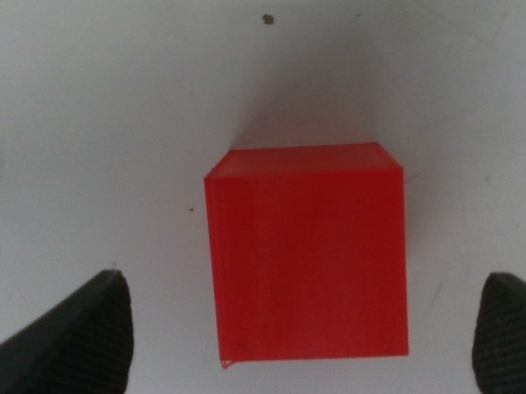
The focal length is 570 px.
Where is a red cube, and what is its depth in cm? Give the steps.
Location: (304, 202)
Edge pixels: (211, 260), (404, 246)
Size in the image = √((404 - 211)² + (260 - 246)²) = 194 px
Physical size ≈ 5.0 cm
Depth = focal length · physical size / size in the image = 570 · 5.0 / 194 = 14.7 cm
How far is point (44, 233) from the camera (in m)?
0.194
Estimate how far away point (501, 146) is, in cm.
18.3
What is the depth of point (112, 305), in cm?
10.7
